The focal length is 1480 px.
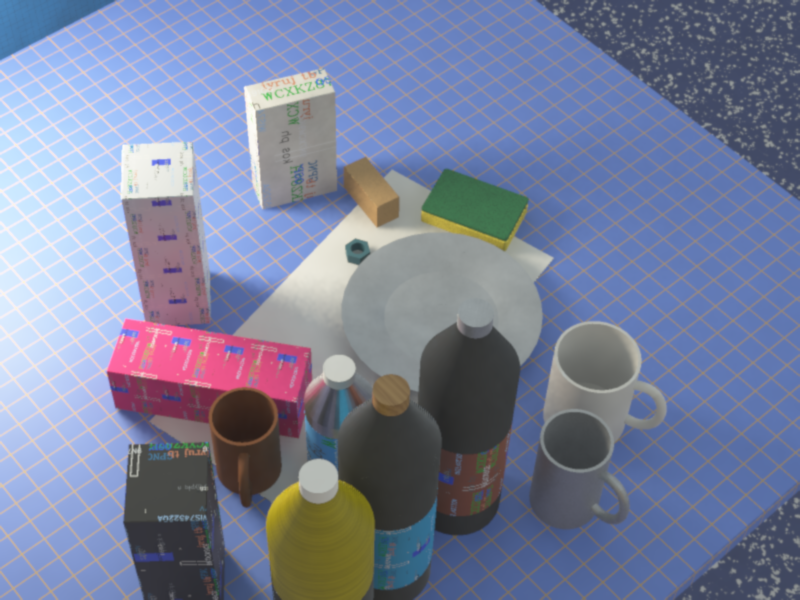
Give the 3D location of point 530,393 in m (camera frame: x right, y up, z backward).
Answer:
(0.137, -0.098, -1.560)

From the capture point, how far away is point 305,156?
1.66 metres

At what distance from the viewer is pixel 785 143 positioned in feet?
9.93

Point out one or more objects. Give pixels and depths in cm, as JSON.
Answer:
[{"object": "bottle", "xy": [394, 482], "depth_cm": 122.2}]

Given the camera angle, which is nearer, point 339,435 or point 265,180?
point 339,435

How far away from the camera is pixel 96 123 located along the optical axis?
1776mm

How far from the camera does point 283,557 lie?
1.18 meters

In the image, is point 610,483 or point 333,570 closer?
point 333,570

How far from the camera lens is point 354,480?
4.060ft

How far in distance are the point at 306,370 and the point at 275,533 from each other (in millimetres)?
333

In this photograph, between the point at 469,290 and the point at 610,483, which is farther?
the point at 469,290

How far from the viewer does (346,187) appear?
67.49 inches

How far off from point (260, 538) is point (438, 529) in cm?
17.4

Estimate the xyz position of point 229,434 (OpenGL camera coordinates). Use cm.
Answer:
(-17.1, -13.5, -149.1)

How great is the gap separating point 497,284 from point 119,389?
1.397 ft

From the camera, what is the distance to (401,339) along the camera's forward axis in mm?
1590

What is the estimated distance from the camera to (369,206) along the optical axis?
1.68 metres

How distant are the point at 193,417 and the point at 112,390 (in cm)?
8.6
